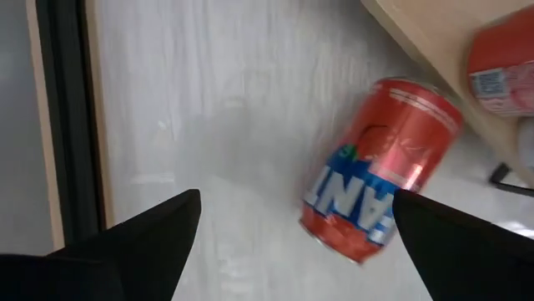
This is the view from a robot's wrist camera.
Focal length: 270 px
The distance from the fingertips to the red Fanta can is 8.1 cm.
